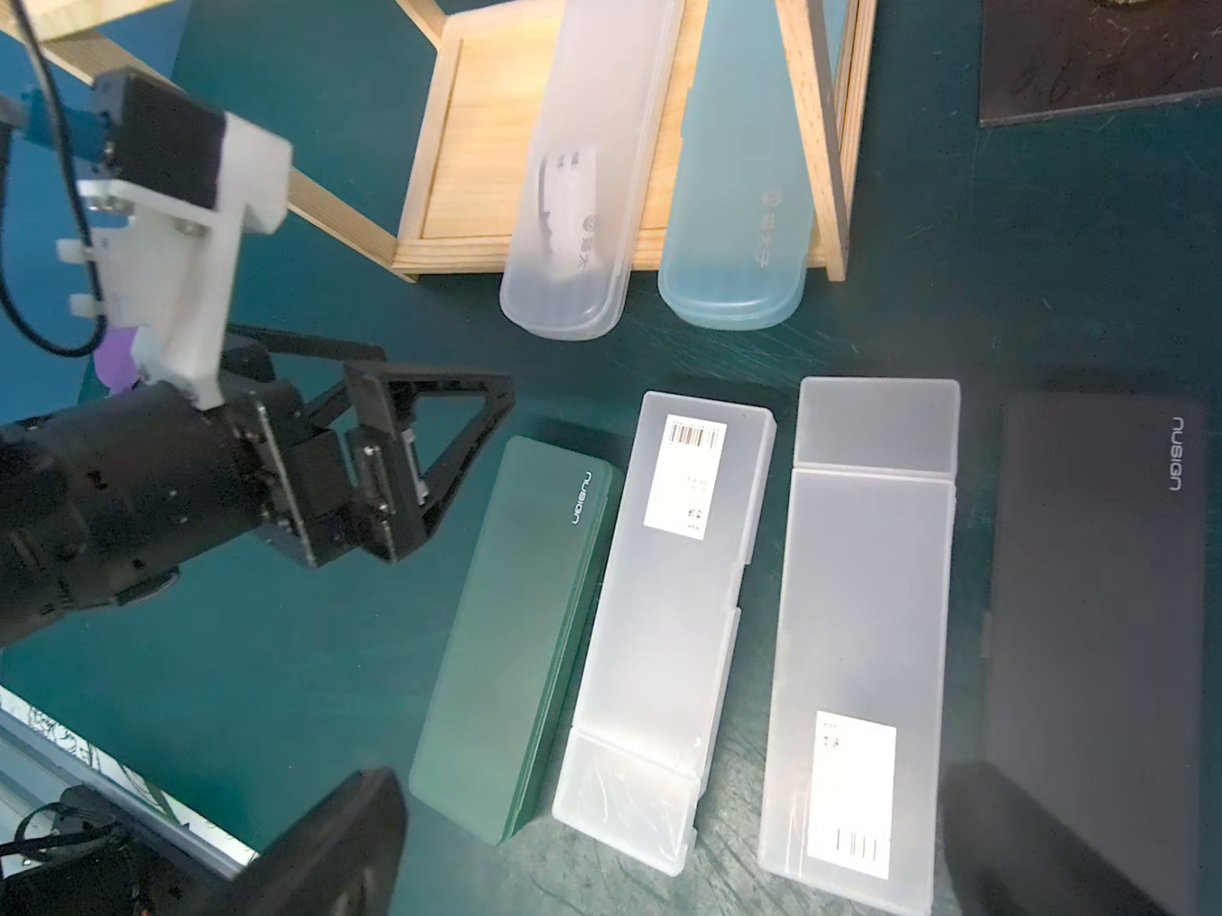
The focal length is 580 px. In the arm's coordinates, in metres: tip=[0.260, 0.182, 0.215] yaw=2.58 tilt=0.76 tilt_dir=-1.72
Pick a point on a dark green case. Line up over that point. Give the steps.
Dark green case: pixel (542, 544)
Spot straight below the gripper: (805, 697)
Gap right in the image ≈ -0.139 m
Gap up in the image ≈ 0.069 m
Image right, in the arm's axes = (cos(yaw), sin(yaw)) = (cos(2.58), sin(2.58)) = (-0.846, 0.533)
Image up, in the arm's axes = (-sin(yaw), cos(yaw)) = (-0.533, -0.846)
Move = gap right * image right + gap up * image up = -0.139 * (-0.846, 0.533) + 0.069 * (-0.533, -0.846) = (0.081, -0.132) m
Goal = tip + move = (0.260, 0.182) + (0.081, -0.132) = (0.341, 0.050) m
Length of the move = sqrt(0.081^2 + (-0.132)^2) = 0.155 m
Lined up already (within 0.02 m)? 0.155 >= 0.02, so no
